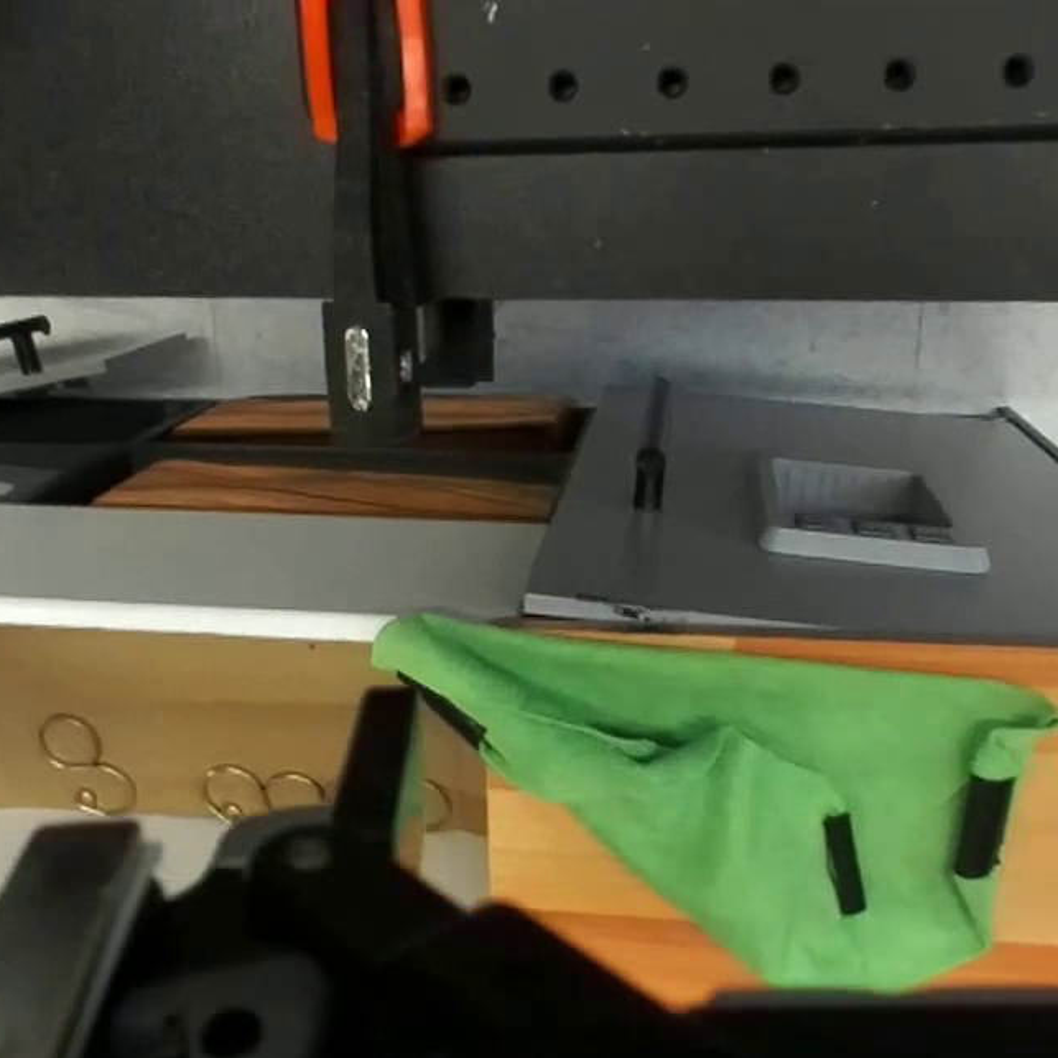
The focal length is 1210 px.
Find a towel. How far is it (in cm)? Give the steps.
Pixel: (691, 757)
Edges: (690, 918), (722, 651)
Size in pixels = sqrt((722 - 690)^2 + (918 - 651)^2) = 269 px
Actual size: about 11.0 cm
Depth = focal length * actual size / size in pixels = 1210 * 11.0 / 269 = 49.5 cm
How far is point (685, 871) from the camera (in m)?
0.494
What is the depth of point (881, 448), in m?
0.813
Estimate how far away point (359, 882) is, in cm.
10.9
